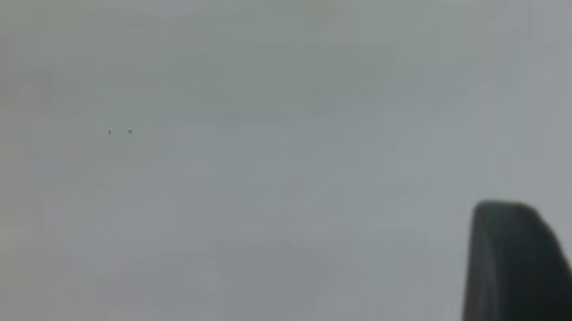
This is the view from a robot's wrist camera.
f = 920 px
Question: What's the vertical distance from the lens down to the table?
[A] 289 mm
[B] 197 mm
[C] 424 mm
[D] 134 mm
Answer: C

